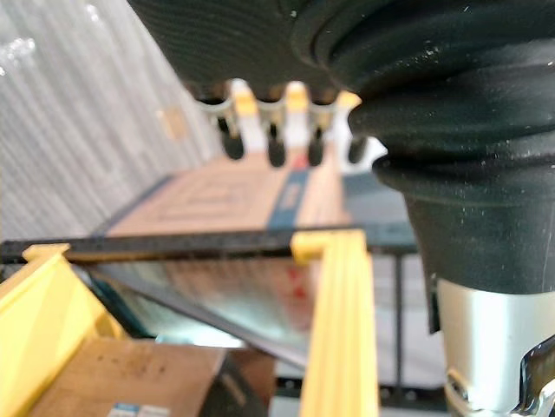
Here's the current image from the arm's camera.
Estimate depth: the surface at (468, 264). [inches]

Roughly 2.5 inches.

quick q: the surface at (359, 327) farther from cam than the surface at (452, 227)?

Yes.

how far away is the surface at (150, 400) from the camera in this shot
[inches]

Roughly 14.4 inches.

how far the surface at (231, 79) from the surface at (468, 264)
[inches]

Roughly 3.6 inches.

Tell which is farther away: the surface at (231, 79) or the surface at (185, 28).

The surface at (231, 79).

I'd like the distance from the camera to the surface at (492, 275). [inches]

Roughly 2.4 inches.

